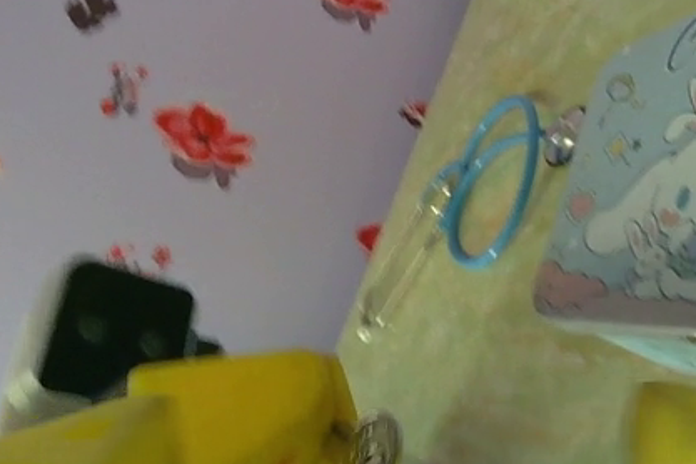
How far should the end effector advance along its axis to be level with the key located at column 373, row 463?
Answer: 0.8 cm
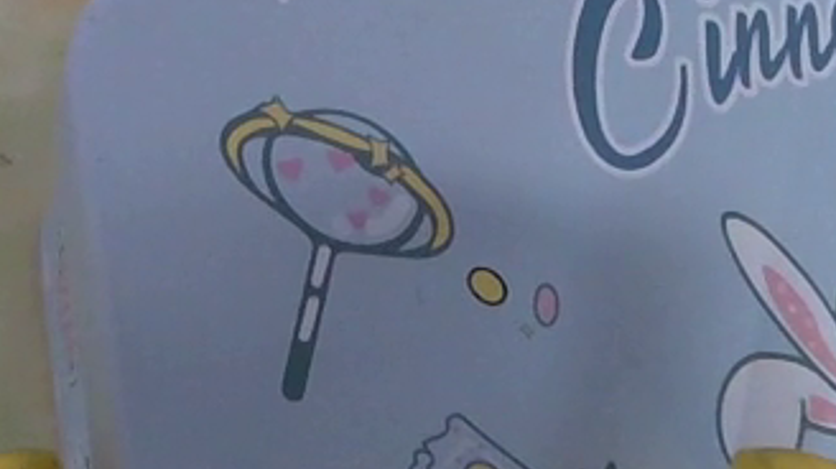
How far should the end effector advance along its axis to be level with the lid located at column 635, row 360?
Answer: 0.7 cm
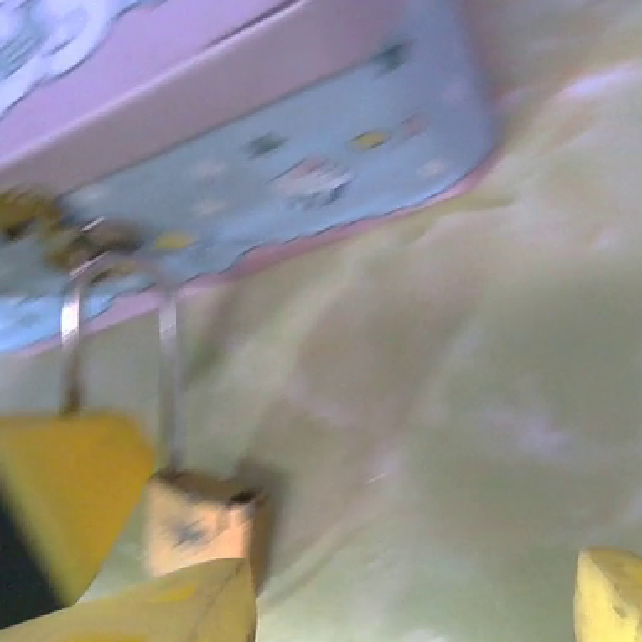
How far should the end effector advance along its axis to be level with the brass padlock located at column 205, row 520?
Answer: 5.0 cm
